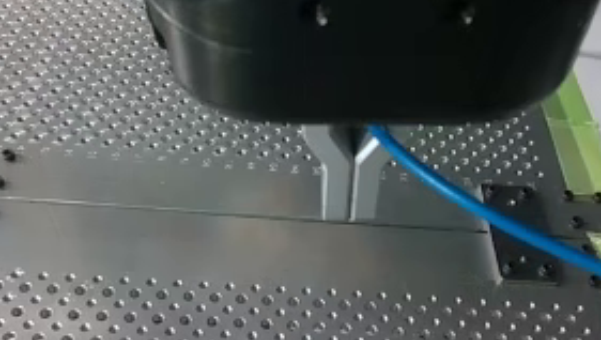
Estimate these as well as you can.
Estimate how far from the lens pixel [289, 152] is. A rough figure will do.

The camera sees pixel [289, 152] at a depth of 599 millimeters.

Pixel [289, 223] — depth? A rough figure will do.

From the lens, pixel [289, 223] is about 547 millimeters away.

what depth is pixel [69, 234] at
A rough figure will do.

Pixel [69, 234] appears at a camera distance of 519 millimeters.

What's the distance from my viewpoint to pixel [326, 326]? A rough figure will do.

From the lens, pixel [326, 326] is about 489 millimeters away.

Say the depth of pixel [488, 133]. A rough figure will do.

Pixel [488, 133] sits 642 millimeters from the camera.

Given 300 millimeters, is pixel [131, 75] nearer the camera than that?

Nope.

Depth estimate for pixel [165, 152], please. A rough figure will do.

From the viewpoint of this photo, pixel [165, 152] is 583 millimeters away.

